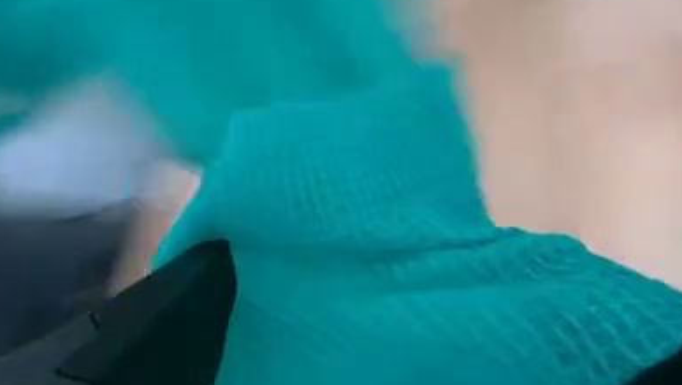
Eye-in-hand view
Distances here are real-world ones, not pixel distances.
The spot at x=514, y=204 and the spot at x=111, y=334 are 17 inches apart.
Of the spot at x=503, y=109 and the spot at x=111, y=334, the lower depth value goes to the spot at x=111, y=334.
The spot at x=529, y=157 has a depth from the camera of 19 inches.
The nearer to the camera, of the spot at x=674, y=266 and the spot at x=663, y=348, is the spot at x=663, y=348.
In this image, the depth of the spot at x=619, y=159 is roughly 18 inches.
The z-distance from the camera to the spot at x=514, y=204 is 19 inches.
